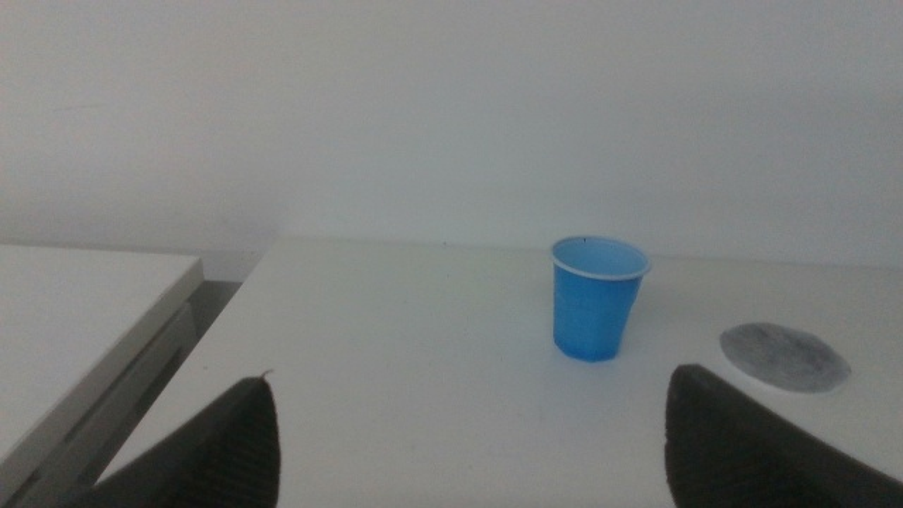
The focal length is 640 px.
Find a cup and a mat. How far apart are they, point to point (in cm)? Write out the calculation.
Cup: pixel (597, 295), depth ≈ 44.1 cm
Mat: pixel (786, 357), depth ≈ 47.6 cm
Difference across the image ≈ 15.5 cm
Depth difference = 47.6 - 44.1 = 3.5 cm
Distance = √(difference across the image² + depth difference²) = √(15.5² + 3.5²) = 15.9 cm
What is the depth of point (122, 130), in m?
0.62
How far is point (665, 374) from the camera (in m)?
0.46
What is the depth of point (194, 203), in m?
0.65
